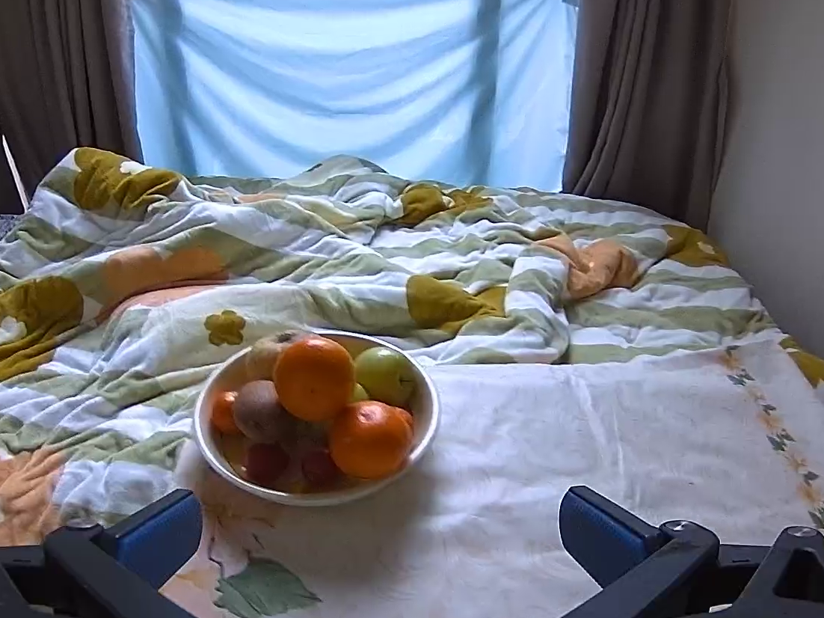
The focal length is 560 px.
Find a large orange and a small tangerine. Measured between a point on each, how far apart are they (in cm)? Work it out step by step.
Large orange: pixel (312, 377), depth ≈ 37.0 cm
Small tangerine: pixel (226, 410), depth ≈ 42.8 cm
Offset across the image ≈ 8.1 cm
Depth offset = 42.8 − 37.0 = 5.8 cm
Distance = √(offset across the image² + depth offset²) = √(8.1² + 5.8²) = 10.0 cm
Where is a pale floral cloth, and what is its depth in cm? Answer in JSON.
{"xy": [606, 464], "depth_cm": 42.8}
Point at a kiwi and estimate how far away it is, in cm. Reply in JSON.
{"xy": [262, 410], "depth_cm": 38.5}
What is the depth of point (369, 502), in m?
0.40
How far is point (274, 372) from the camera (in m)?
0.38
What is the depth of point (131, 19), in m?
1.17
